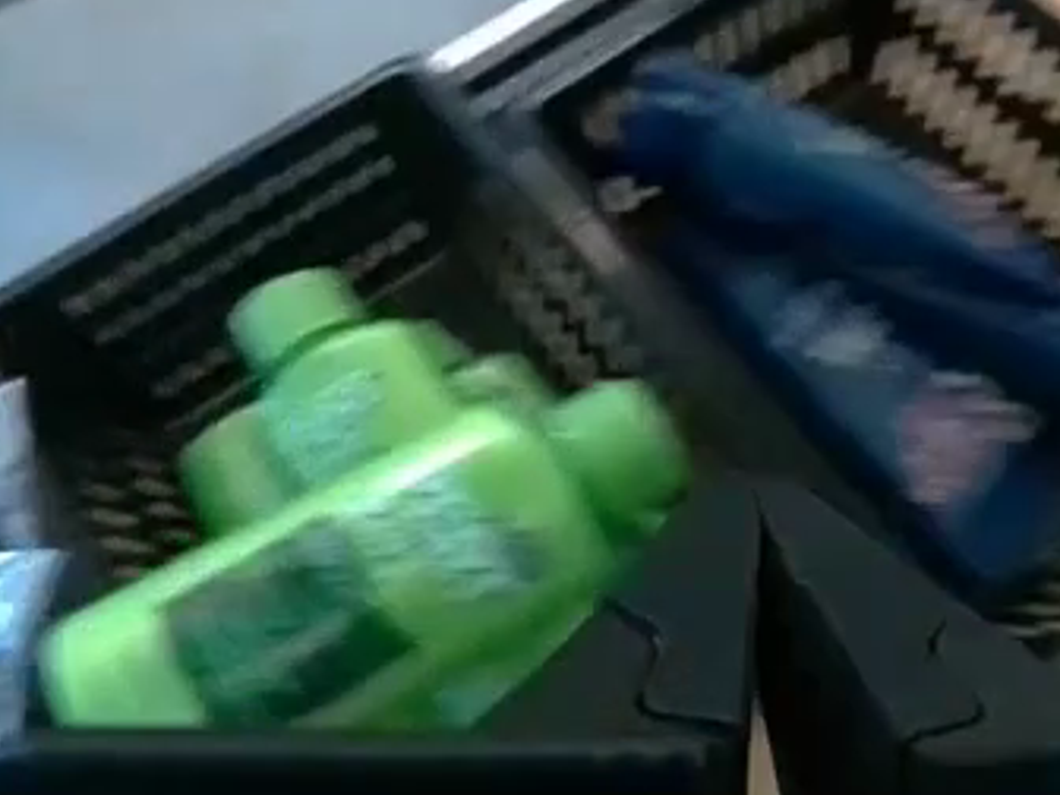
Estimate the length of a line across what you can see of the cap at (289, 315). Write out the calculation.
Physical size ≈ 2.5 cm
Opposite edges: (237, 348), (344, 281)
Apparent size = √((344 − 237)² + (348 − 281)²) = 126 px
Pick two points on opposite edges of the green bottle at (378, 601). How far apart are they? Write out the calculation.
Physical size ≈ 3.7 cm
Opposite edges: (321, 489), (425, 694)
Apparent size = √((425 − 321)² + (694 − 489)²) = 230 px
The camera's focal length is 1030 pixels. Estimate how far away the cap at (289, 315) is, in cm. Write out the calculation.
Distance = focal length × physical size ÷ apparent size = 1030 × 2.5 ÷ 126 = 20.4 cm
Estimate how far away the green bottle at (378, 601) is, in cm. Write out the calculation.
Distance = focal length × physical size ÷ apparent size = 1030 × 3.7 ÷ 230 = 16.6 cm
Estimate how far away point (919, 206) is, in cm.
21.5
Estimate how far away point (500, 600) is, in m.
0.164
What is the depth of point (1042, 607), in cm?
19.8
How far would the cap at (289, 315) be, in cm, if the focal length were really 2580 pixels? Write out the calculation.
Distance = focal length × physical size ÷ apparent size = 2580 × 2.5 ÷ 126 = 51.2 cm
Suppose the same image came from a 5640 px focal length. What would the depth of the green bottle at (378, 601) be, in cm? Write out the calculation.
Distance = focal length × physical size ÷ apparent size = 5640 × 3.7 ÷ 230 = 90.7 cm
